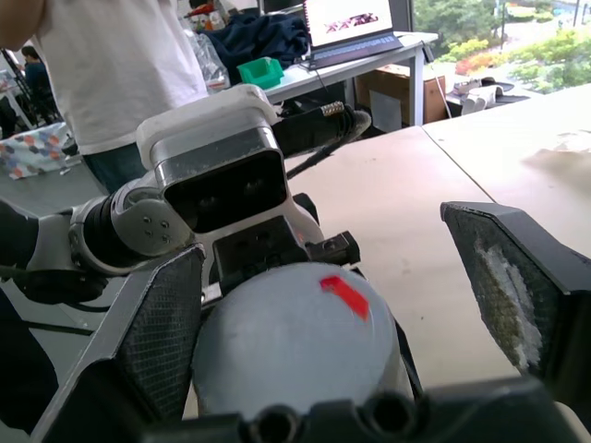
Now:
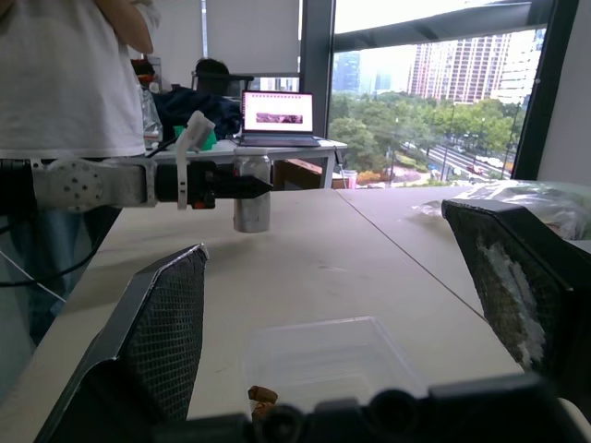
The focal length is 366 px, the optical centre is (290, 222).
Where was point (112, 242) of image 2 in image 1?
hidden
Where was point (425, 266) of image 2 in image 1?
hidden
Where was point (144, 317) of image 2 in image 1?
on the gripper
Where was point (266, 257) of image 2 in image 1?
hidden
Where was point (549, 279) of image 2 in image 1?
on the gripper
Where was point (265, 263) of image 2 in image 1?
hidden
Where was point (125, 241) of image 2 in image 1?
hidden
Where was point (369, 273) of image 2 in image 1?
hidden
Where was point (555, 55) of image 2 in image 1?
out of view
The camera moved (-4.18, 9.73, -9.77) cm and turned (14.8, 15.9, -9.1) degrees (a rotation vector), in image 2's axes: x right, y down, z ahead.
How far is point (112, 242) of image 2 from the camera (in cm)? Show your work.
In image 1: hidden, so can't triangulate
Estimated depth ~ 45.1 cm
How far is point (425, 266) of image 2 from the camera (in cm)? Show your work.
In image 1: hidden, so can't triangulate
Estimated depth ~ 47.8 cm
